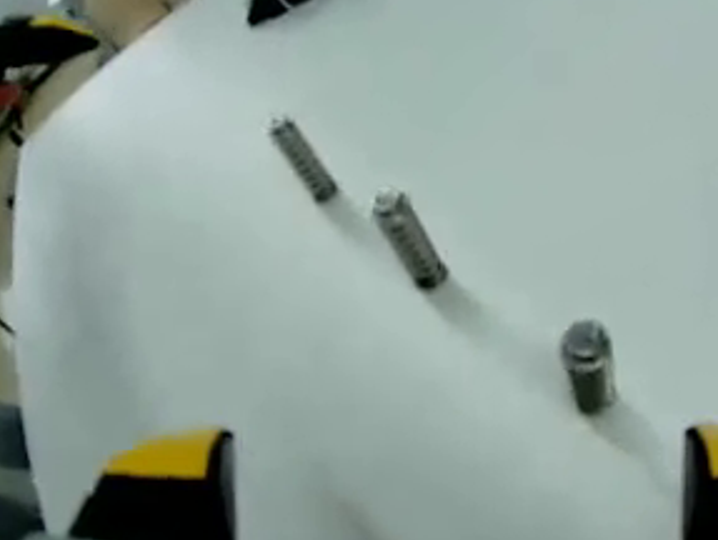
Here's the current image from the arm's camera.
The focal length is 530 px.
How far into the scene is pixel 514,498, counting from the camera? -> 6.8 in
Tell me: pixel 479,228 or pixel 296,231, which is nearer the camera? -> Pixel 479,228
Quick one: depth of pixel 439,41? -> 13.6 in
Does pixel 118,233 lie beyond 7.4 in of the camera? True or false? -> True
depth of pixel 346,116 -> 13.2 in
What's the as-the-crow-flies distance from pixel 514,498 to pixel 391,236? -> 4.4 in
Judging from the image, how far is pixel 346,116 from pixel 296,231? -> 3.6 in
